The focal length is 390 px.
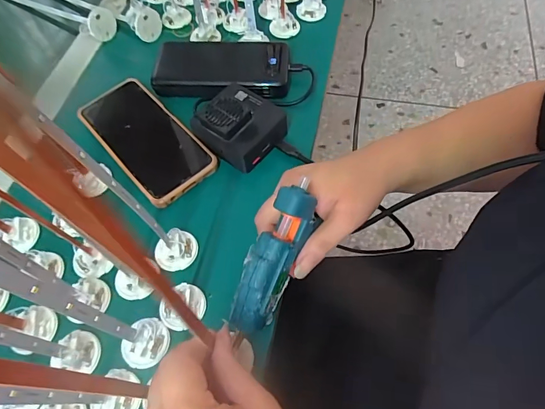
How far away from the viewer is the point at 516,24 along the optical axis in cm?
149.2

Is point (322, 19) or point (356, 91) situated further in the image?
point (356, 91)

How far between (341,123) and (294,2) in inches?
33.42

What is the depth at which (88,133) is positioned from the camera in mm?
427

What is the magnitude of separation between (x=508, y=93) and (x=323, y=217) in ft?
0.721

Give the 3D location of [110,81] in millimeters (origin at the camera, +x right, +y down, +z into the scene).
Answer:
(-197, -150, 477)

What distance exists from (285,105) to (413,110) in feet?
3.429

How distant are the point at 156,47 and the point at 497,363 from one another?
0.497 metres

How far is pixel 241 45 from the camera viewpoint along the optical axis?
46.6 centimetres

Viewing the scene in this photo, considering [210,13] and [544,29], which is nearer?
[210,13]

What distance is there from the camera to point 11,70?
2.604 feet

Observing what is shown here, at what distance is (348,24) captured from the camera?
1.582 metres

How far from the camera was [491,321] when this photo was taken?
0.191m

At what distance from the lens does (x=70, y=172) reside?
393 mm

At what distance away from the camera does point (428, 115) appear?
1331 mm

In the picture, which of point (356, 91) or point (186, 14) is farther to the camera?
point (356, 91)

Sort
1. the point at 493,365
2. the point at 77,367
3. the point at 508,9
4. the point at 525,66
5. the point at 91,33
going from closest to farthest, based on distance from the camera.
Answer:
the point at 493,365, the point at 77,367, the point at 91,33, the point at 525,66, the point at 508,9

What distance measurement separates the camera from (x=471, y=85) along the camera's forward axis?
137.1cm

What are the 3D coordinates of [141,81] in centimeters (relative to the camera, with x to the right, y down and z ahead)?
(-15.5, -14.6, 46.3)

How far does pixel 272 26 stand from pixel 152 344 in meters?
0.399

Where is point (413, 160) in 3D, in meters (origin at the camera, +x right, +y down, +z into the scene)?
(0.124, -0.038, 0.335)

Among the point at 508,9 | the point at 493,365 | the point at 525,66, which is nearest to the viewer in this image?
the point at 493,365
